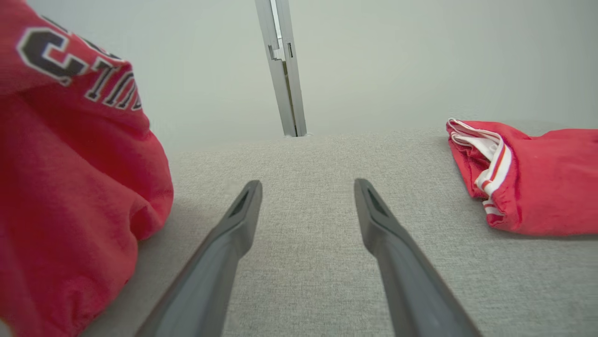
Compute the depth of the surface at (529,14) in camera coordinates. I need it in millimetres. No need to be exact. 496 millimetres
Give me the range from the camera to the surface at (322,50). I need it in millimetres. No need to be exact. 607 millimetres
closer one? the surface at (363,116) / the surface at (442,254) The surface at (442,254)
Tell me how far into the scene the surface at (482,309) sits, measured from the camera. I need it in millimetres. No need to be exact. 151 millimetres
